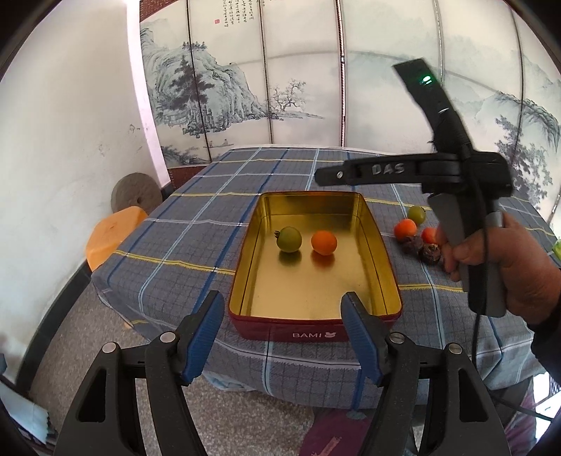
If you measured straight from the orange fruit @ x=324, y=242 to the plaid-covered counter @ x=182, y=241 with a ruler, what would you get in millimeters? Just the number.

244

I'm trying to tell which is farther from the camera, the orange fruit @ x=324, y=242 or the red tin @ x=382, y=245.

orange fruit

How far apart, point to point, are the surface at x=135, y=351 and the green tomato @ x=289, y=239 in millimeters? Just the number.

250

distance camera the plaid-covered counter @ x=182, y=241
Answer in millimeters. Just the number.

359

